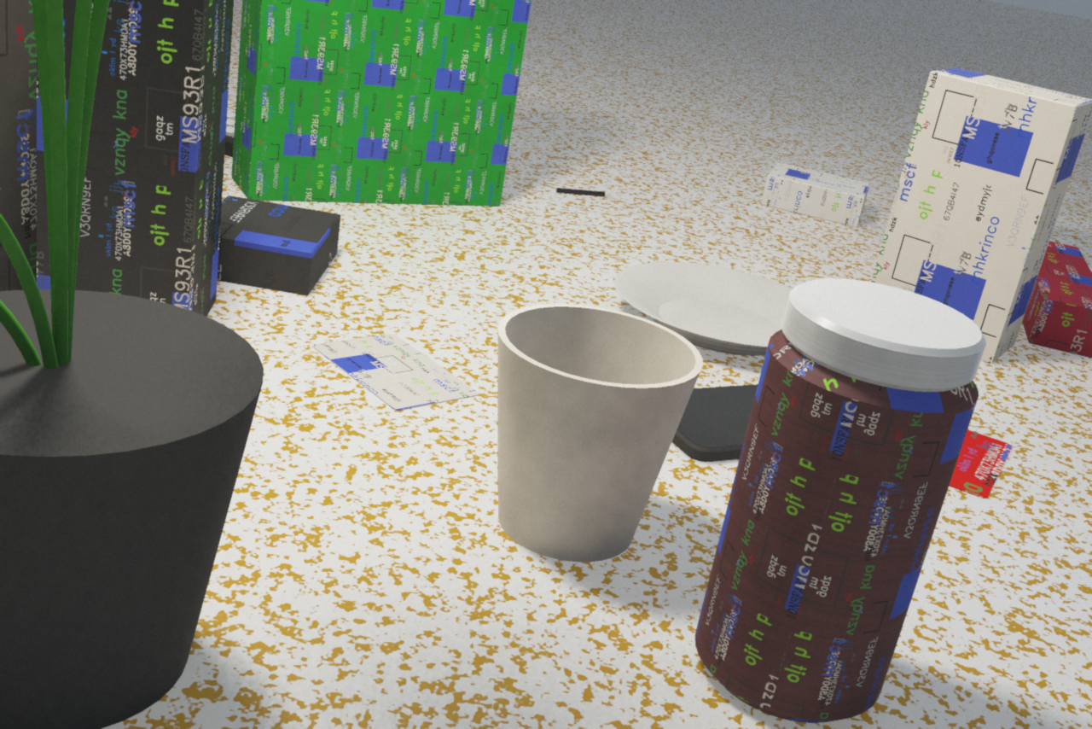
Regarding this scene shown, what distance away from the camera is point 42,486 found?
319 millimetres

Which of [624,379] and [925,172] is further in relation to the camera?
[925,172]

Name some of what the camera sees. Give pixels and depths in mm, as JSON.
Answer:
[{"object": "cup", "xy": [584, 428], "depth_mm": 476}, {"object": "box", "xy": [1061, 302], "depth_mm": 869}]

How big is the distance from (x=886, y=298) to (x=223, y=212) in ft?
1.58

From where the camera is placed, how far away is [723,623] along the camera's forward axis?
437 millimetres

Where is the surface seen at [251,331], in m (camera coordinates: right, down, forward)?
(-0.165, -0.018, 0.678)

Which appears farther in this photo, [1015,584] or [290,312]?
[290,312]

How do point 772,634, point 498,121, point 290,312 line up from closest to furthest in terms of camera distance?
point 772,634
point 290,312
point 498,121

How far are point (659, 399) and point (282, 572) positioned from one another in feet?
0.53

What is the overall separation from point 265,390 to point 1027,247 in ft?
1.65

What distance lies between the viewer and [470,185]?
3.186 feet

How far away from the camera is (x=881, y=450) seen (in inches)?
15.26

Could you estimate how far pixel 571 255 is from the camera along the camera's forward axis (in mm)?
901

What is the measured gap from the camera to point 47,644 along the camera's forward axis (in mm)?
350

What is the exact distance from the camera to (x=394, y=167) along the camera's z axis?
0.94 m

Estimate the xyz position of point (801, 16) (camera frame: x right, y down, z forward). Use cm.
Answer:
(62.7, -85.2, 297.8)

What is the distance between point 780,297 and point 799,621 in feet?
1.50

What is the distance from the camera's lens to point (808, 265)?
3.217ft
